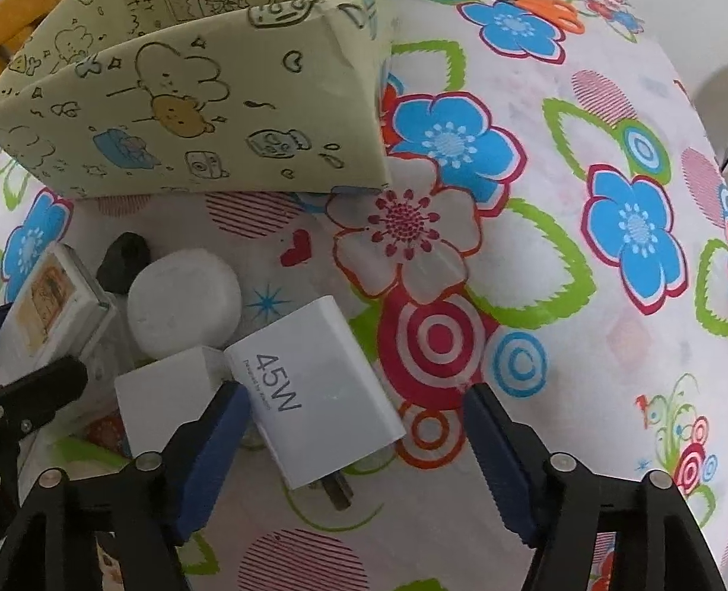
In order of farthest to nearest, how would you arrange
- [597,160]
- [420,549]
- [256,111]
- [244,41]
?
[597,160] > [420,549] > [256,111] > [244,41]

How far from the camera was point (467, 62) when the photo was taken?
7.28 inches

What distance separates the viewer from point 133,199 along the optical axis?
170mm

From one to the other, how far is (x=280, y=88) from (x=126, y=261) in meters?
0.121

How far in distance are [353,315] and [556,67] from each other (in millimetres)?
213

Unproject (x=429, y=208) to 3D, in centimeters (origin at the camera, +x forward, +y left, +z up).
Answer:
(16.0, -3.0, 3.9)

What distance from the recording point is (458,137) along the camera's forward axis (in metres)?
0.170

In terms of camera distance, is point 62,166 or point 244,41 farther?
point 62,166

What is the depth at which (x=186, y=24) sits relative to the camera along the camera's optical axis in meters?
0.070

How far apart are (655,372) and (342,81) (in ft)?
0.607

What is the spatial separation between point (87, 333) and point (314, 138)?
0.368 feet

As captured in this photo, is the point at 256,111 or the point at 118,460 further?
the point at 118,460

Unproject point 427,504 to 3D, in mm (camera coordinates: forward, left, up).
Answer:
(128, -26, -84)

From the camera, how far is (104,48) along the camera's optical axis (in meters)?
0.152

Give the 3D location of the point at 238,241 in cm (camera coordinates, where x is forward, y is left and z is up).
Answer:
(16.0, 5.7, 2.5)

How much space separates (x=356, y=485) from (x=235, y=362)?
6.8 centimetres

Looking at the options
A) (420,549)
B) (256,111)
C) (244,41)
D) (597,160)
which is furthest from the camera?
(597,160)

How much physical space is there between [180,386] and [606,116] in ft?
0.893

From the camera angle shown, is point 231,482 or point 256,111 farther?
point 231,482

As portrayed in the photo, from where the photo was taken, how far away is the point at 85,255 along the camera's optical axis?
16.3 centimetres

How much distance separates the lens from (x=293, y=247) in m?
0.158

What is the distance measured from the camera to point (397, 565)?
0.399 ft

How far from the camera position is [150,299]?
13.5 centimetres
